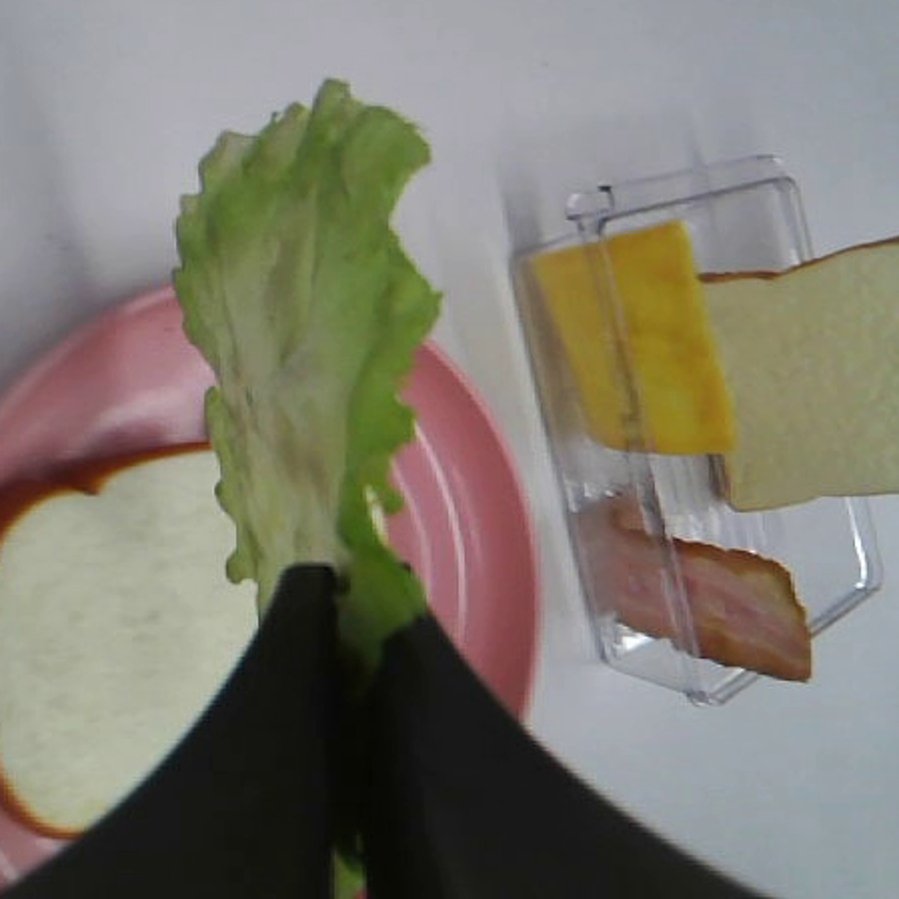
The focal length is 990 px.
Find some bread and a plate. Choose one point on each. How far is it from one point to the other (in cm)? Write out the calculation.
Bread: at (849, 349), depth ≈ 40.5 cm
Plate: at (121, 387), depth ≈ 29.2 cm
Difference in the image plane ≈ 27.3 cm
Depth difference = 40.5 − 29.2 = 11.3 cm
Total distance = √(difference in the image plane² + depth difference²) = √(27.3² + 11.3²) = 29.5 cm
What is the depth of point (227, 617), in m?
0.284
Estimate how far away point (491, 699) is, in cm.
8.6
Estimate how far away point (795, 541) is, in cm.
46.5
